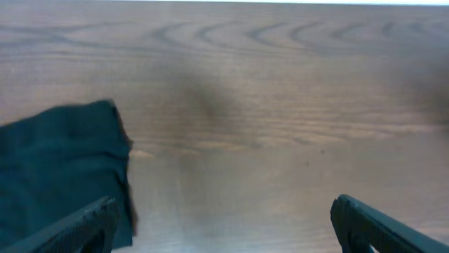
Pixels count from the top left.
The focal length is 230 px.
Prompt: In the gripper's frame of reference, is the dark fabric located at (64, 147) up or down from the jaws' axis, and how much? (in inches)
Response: 3.6 inches down

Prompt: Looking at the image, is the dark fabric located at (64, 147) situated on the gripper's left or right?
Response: Left

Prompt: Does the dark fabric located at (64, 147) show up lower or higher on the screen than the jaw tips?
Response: Higher

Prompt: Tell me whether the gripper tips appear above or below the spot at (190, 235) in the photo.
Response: Above

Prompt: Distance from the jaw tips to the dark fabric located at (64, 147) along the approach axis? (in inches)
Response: 7.8 inches

